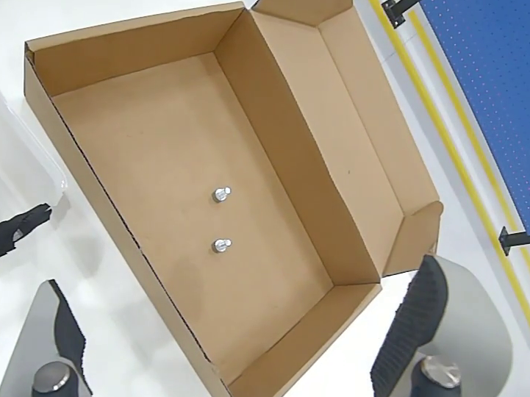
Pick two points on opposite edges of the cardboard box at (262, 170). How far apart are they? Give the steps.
Actual span ≈ 33.3 cm
Edges: (167, 14), (352, 319)
Span in the image = sqrt((352 - 167)^2 + (319 - 14)^2) = 357 px
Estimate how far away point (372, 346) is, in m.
0.477
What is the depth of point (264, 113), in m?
0.390
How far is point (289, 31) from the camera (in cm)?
41.4
